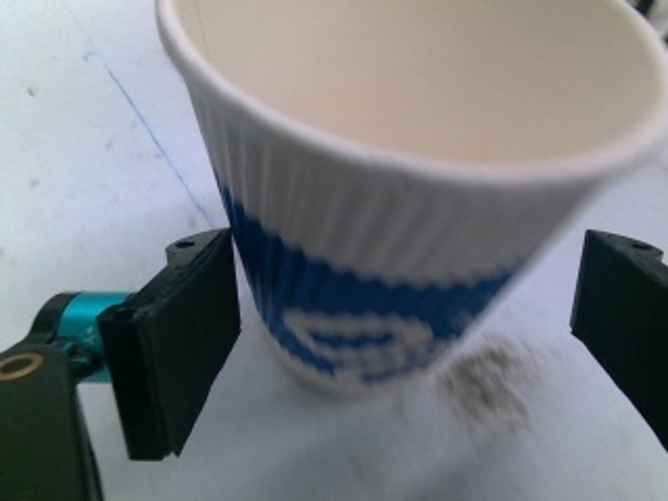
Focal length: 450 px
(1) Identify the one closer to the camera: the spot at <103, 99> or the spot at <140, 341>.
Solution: spot at <140, 341>
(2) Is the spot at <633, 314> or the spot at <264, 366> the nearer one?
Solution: spot at <633, 314>
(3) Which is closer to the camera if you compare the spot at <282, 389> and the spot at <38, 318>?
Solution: spot at <38, 318>
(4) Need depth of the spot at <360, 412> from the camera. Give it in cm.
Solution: 12.2
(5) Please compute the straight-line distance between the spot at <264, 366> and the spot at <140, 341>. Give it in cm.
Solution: 6.5
